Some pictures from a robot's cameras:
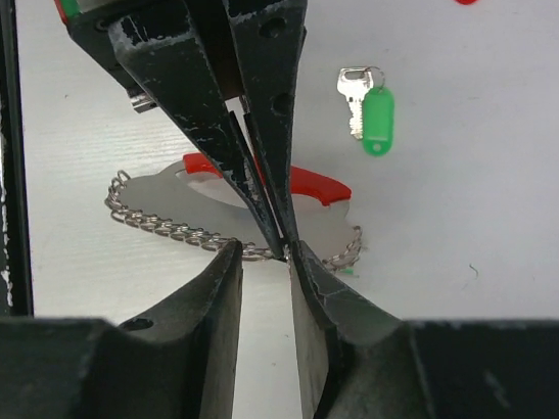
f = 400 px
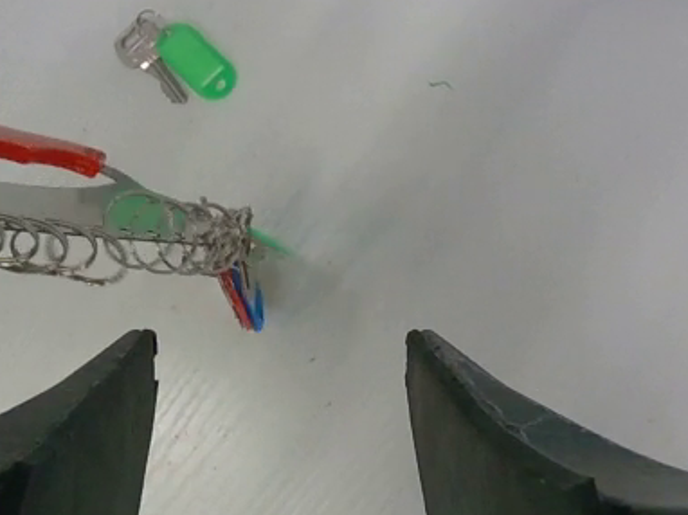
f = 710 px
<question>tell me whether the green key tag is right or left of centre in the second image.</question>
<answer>Left.</answer>
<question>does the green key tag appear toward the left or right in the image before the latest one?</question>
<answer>Right.</answer>
